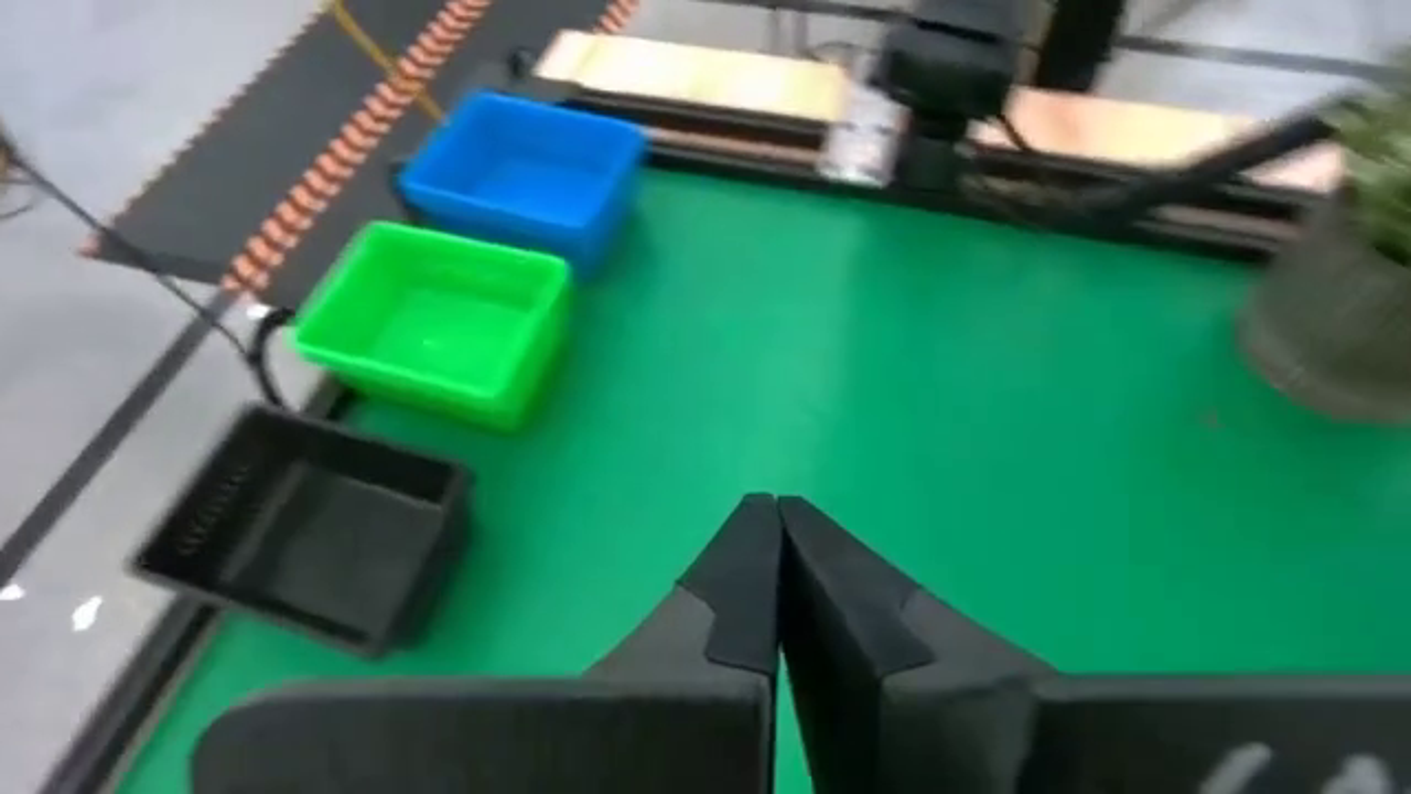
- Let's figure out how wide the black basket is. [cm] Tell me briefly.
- The width of the black basket is 15.8cm.
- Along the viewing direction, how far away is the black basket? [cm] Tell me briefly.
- The scene depth at the black basket is 45.4cm.
